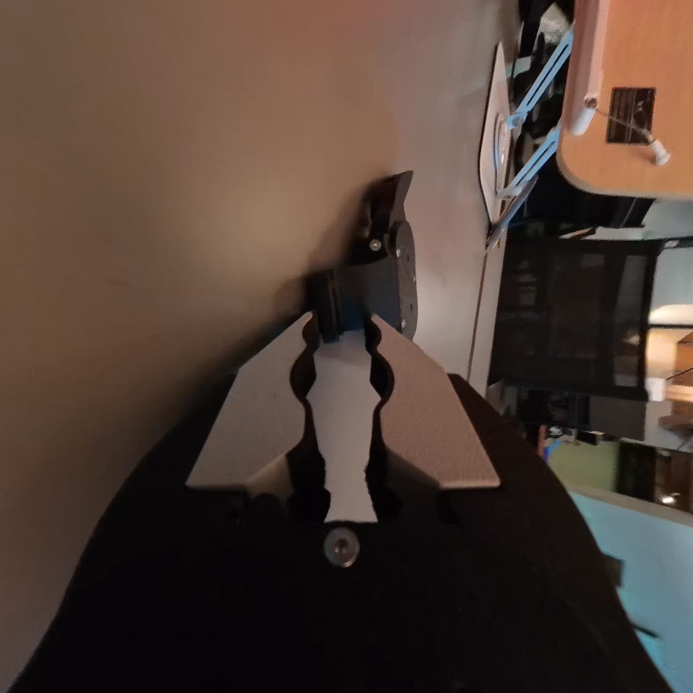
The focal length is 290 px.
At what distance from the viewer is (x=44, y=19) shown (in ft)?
0.23

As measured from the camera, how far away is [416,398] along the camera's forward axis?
0.280 ft

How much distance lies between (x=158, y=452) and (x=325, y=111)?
16.8cm

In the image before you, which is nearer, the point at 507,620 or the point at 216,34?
the point at 507,620

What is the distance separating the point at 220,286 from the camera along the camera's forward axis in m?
0.11

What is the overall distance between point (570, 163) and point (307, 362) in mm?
381

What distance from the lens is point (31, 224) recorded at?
70 millimetres

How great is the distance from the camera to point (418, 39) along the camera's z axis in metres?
0.22

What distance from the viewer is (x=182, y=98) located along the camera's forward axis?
9.4 centimetres

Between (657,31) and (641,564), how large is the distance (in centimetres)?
741.0

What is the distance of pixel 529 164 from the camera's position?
0.41 meters

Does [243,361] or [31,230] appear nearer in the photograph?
[31,230]

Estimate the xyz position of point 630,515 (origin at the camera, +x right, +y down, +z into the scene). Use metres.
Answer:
(4.875, 2.894, 4.987)

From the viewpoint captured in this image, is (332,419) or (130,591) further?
(332,419)

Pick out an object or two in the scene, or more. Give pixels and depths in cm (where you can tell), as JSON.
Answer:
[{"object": "black mesh chair", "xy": [562, 300]}, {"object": "wooden board", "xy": [630, 94], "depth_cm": 30.9}]

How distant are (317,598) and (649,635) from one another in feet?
25.72

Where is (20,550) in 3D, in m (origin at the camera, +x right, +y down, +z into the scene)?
(-0.083, 0.052, 0.073)

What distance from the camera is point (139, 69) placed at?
8.5 centimetres
